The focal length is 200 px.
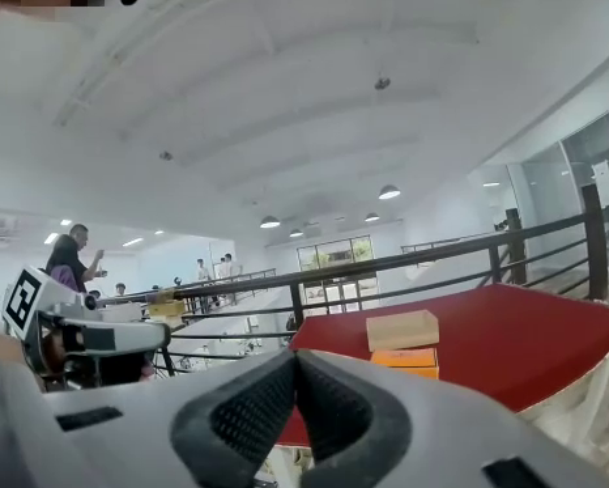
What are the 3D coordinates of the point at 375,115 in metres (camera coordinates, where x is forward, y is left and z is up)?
(3.577, -1.483, 2.633)

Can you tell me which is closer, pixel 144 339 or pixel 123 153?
pixel 144 339

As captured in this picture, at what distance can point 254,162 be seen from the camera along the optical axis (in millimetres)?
4550

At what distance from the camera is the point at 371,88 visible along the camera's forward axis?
2887 millimetres

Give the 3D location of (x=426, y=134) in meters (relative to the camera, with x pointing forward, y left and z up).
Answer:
(3.951, -2.891, 2.592)

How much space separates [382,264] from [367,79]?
326.2 centimetres

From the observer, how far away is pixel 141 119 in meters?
2.37

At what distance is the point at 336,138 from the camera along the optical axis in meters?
4.18

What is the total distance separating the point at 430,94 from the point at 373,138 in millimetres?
1598

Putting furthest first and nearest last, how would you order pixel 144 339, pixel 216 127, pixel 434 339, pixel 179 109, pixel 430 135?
1. pixel 430 135
2. pixel 216 127
3. pixel 179 109
4. pixel 434 339
5. pixel 144 339

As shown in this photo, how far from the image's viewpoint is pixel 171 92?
2.18 metres

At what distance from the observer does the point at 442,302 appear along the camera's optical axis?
37.26 inches

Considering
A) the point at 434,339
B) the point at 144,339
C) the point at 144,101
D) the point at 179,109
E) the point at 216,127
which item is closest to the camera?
the point at 144,339

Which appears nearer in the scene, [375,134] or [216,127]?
[216,127]

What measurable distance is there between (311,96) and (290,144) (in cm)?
131.5

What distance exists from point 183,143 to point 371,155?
4.50 meters

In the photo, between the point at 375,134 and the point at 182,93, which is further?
the point at 375,134

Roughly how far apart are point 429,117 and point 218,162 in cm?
486.0

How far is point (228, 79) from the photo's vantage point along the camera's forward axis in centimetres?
231.6

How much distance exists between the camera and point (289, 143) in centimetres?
413.3

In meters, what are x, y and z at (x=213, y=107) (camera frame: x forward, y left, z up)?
(2.759, 1.489, 2.313)

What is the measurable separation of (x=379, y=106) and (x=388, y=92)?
14.85 inches

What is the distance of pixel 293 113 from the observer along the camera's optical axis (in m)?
3.32
